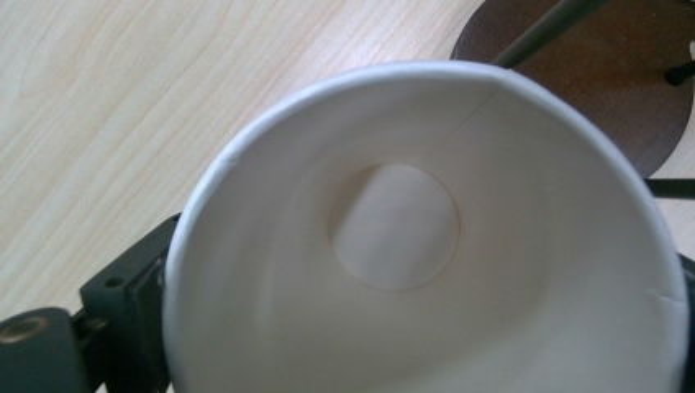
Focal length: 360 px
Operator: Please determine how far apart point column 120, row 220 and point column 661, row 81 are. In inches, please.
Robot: 10.2 inches
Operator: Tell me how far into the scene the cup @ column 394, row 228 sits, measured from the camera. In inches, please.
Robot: 6.3 inches
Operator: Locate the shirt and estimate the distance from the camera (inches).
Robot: shirt not found
